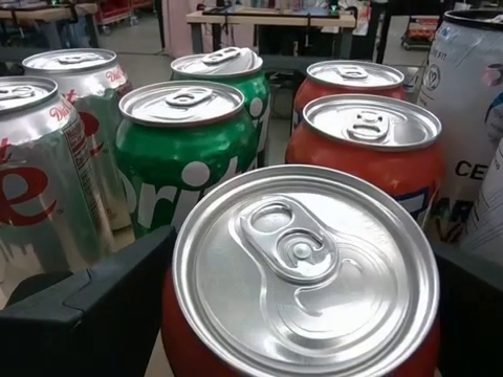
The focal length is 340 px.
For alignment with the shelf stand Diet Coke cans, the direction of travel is left.
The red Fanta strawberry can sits 3.4 centimeters from the gripper's fingertips.
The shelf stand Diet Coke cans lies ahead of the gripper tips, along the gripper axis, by 4.2 centimeters.
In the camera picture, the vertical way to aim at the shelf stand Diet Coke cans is up.
